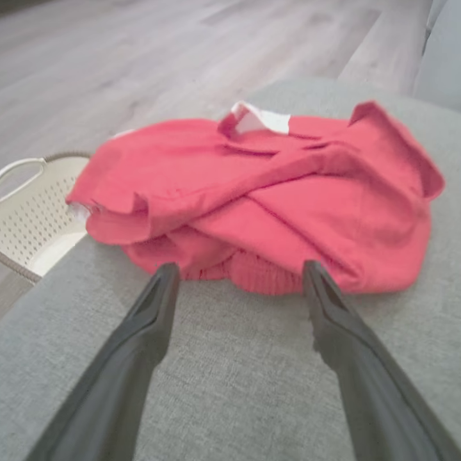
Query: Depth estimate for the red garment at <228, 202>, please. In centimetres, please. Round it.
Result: 15 cm
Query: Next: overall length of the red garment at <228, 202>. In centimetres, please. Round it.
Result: 21 cm
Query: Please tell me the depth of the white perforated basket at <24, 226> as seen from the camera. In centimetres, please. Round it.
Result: 57 cm
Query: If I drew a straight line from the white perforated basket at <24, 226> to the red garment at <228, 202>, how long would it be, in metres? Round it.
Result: 0.57 m
